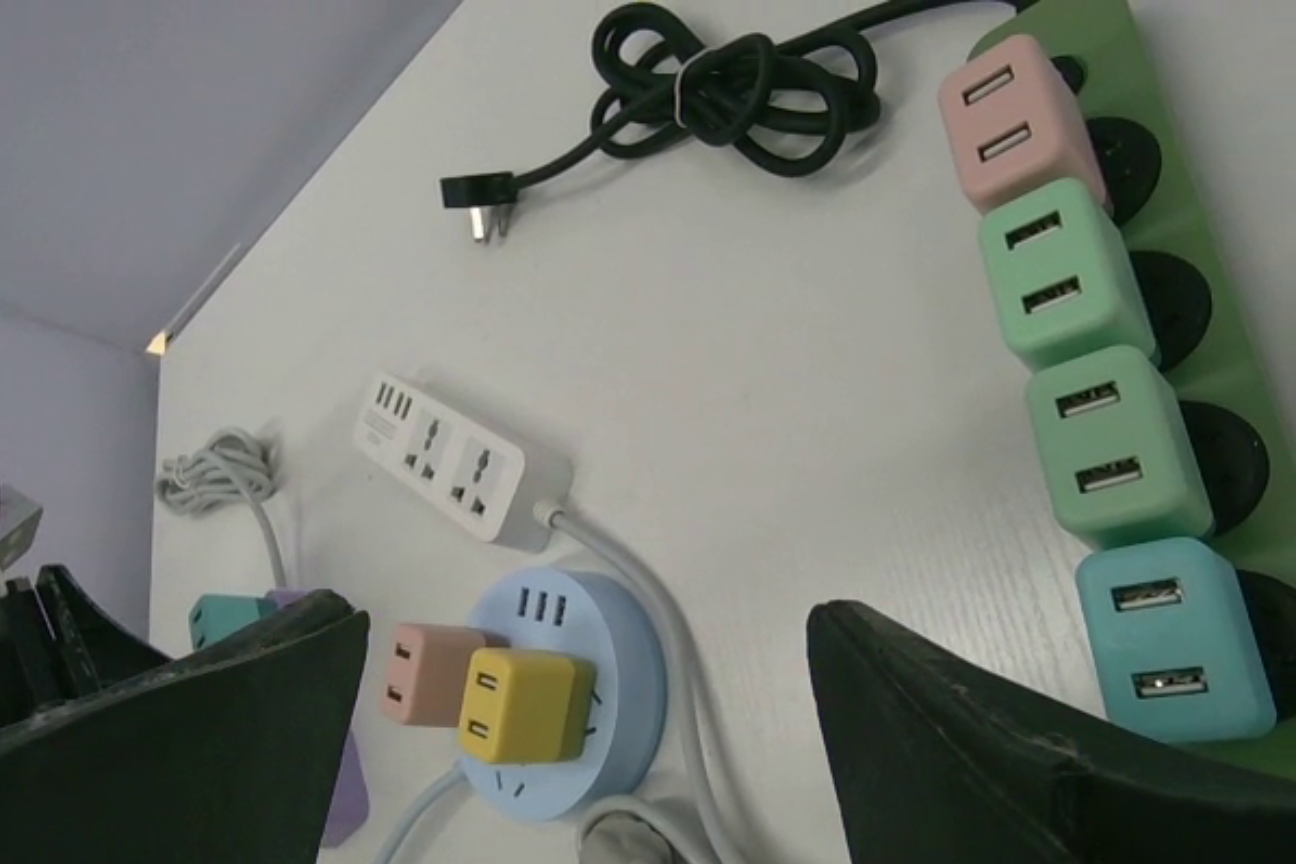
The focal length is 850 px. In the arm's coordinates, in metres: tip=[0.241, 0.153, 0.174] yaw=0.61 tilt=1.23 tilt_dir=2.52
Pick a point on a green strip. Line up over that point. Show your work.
Green strip: at (1188, 195)
Where the gripper would land: (957, 660)
Error right in the image: about 0.082 m
Error up in the image: about 0.119 m
Image right, in the arm's axes = (cos(yaw), sin(yaw)) = (cos(0.61), sin(0.61)) = (0.820, 0.573)
Image up, in the arm's axes = (-sin(yaw), cos(yaw)) = (-0.573, 0.820)
Move = error right * image right + error up * image up = 0.082 * (0.820, 0.573) + 0.119 * (-0.573, 0.820) = (-0.001, 0.145) m
Target = tip + move = (0.241, 0.153) + (-0.001, 0.145) = (0.240, 0.298) m
Distance to move = sqrt((-0.001)^2 + 0.145^2) = 0.145 m
Lined up already (within 0.02 m)? 0.145 >= 0.02, so no
